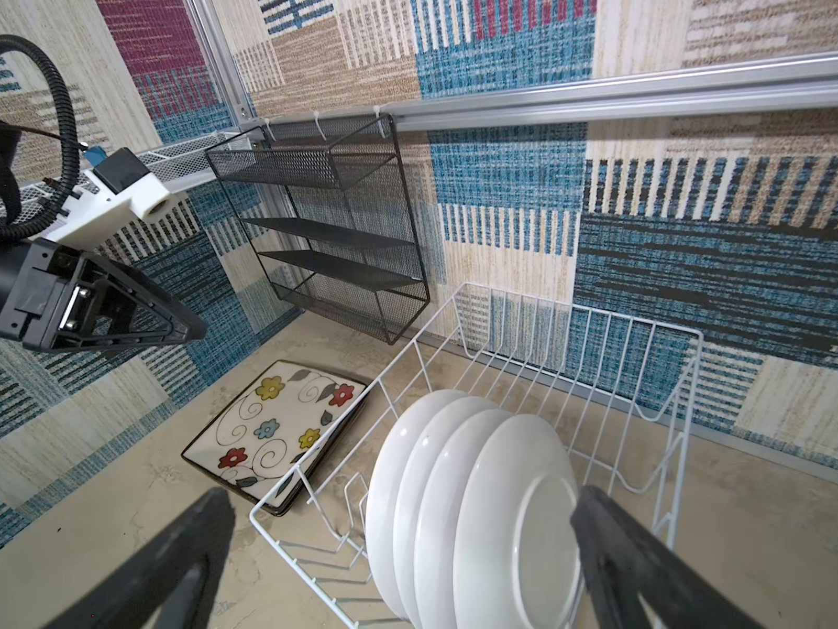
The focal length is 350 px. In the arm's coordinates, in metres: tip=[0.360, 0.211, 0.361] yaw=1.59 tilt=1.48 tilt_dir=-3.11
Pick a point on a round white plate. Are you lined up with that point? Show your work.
Round white plate: pixel (516, 568)
Where the gripper would land, going straight down: below the image
Offset right in the image ≈ 0.049 m
Offset up in the image ≈ 0.072 m
Image right, in the arm's axes = (cos(yaw), sin(yaw)) = (cos(1.59), sin(1.59)) = (-0.019, 1.000)
Image up, in the arm's axes = (-sin(yaw), cos(yaw)) = (-1.000, -0.019)
Move = offset right × image right + offset up × image up = 0.049 × (-0.019, 1.000) + 0.072 × (-1.000, -0.019) = (-0.073, 0.048) m
Target = tip + move = (0.360, 0.211) + (-0.073, 0.048) = (0.287, 0.259) m
Distance to move = √((-0.073)² + 0.048²) = 0.087 m
Lined up (within 0.02 m)? 0.087 ≥ 0.02, so no
